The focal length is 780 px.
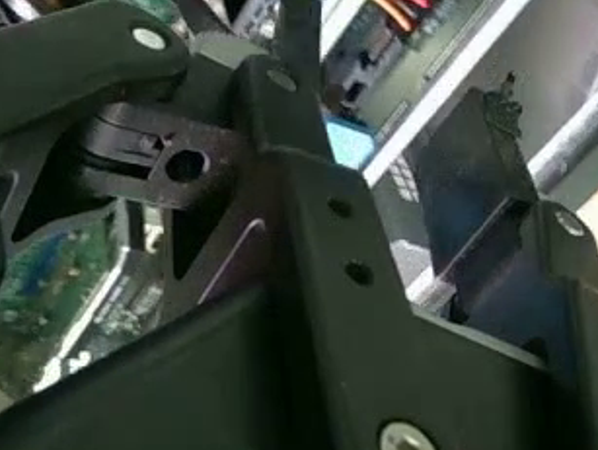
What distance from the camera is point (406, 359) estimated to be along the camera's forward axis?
7.4 cm

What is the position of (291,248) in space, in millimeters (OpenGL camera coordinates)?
(-1, -2, -82)

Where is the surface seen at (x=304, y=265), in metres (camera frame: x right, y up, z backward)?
(0.001, -0.004, -0.079)

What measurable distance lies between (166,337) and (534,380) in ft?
0.143

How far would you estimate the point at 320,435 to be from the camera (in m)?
0.067

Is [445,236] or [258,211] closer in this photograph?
[258,211]

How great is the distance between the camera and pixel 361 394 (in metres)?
0.068

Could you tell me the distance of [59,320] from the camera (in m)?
0.394

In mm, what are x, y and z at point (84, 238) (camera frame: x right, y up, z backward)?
(-105, -6, -386)

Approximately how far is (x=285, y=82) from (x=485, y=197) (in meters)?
0.039

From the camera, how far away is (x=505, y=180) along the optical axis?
0.125 meters

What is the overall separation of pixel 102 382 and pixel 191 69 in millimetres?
55

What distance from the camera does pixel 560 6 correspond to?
10.30 inches

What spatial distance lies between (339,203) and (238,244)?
15mm

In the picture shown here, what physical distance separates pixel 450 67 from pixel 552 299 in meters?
0.129

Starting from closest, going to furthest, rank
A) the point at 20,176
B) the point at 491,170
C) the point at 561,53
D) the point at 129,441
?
the point at 129,441 → the point at 20,176 → the point at 491,170 → the point at 561,53

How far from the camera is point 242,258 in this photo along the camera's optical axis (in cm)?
9.5

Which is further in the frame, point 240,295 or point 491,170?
point 491,170

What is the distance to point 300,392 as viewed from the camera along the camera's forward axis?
72 mm

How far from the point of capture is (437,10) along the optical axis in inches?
7.41

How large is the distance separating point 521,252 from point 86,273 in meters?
0.292

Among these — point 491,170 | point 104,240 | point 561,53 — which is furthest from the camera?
point 104,240

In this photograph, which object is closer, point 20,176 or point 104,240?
point 20,176
